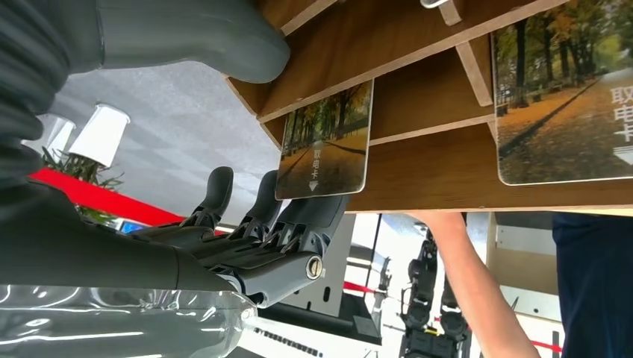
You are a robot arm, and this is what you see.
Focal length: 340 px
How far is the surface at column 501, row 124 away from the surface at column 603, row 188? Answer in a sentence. The estimated distance from the surface at column 603, row 188 to the surface at column 501, row 124 is 2.9 centimetres.
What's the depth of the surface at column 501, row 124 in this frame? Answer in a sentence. Seen from the camera, the surface at column 501, row 124 lies at a depth of 7.3 centimetres.
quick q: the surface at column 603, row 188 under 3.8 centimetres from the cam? no
